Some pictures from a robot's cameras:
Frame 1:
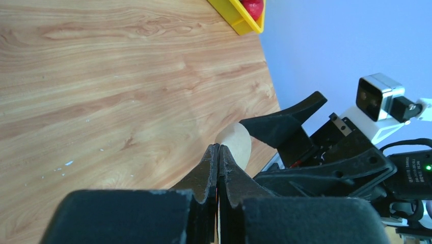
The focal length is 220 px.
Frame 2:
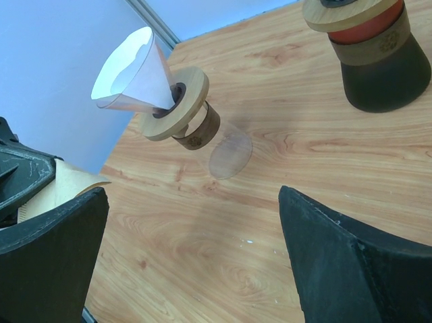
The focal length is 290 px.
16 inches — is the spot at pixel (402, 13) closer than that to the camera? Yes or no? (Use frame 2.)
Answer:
yes
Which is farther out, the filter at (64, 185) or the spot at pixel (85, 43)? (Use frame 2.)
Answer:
the spot at pixel (85, 43)
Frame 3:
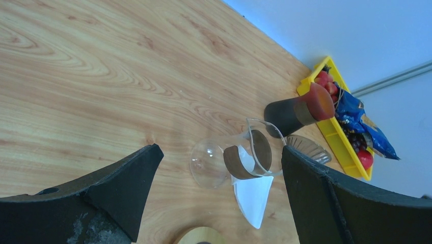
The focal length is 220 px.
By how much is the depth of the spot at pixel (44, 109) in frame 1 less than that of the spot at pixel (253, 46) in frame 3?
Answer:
13.8 inches
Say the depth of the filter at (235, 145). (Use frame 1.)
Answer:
7.2 inches
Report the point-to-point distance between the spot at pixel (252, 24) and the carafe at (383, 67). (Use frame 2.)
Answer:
16.4 inches
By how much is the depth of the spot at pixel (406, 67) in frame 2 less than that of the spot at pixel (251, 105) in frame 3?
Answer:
7.4 inches
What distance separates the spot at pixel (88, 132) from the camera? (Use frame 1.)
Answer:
10.6 inches
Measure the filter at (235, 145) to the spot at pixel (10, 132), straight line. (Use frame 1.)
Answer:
8.8 inches
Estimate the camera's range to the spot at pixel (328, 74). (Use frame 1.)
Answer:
25.4 inches
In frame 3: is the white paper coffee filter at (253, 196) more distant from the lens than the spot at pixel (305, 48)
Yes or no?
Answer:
no
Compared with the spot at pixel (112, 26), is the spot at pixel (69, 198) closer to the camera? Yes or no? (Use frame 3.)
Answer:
yes
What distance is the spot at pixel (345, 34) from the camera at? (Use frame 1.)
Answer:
23.2 inches
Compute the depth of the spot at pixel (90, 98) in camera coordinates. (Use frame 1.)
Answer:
10.9 inches
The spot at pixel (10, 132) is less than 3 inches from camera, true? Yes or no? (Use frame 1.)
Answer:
no
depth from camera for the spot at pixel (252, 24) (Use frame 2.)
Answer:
26.2 inches
